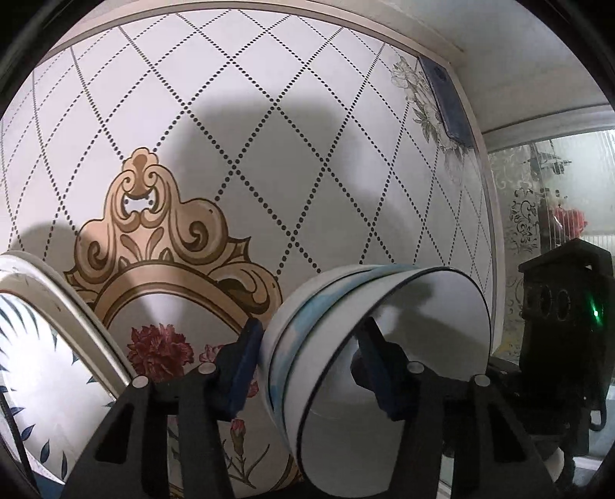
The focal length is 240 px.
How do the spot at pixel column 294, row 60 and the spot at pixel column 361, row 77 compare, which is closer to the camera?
The spot at pixel column 294, row 60 is the nearer one.

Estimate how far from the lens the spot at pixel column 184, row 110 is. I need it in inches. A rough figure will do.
Looks like 5 in.

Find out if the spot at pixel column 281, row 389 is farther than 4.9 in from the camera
nope

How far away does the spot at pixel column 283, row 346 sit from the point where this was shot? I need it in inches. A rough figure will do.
The camera is 4 in from the spot at pixel column 283, row 346.

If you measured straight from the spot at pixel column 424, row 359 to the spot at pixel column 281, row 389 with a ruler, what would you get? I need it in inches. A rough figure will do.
~4 in

